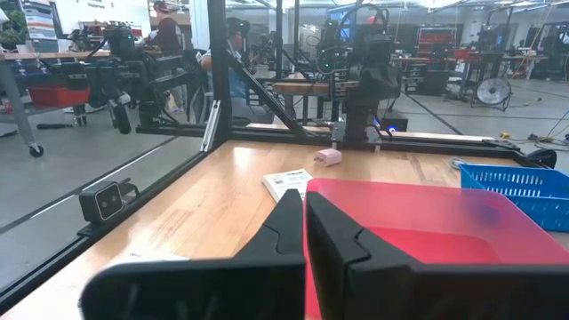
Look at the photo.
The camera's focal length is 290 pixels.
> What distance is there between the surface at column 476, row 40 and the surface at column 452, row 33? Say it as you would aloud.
thirty-four centimetres
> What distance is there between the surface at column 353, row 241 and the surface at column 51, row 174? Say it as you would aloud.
three hundred six centimetres
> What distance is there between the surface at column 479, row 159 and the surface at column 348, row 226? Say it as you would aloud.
seventy-four centimetres
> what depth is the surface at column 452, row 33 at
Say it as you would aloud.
three hundred eighty-two centimetres
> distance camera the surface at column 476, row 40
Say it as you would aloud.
three hundred eighty-three centimetres
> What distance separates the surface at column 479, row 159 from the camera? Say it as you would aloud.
sixty-seven centimetres
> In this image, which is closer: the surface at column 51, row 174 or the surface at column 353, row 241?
the surface at column 353, row 241
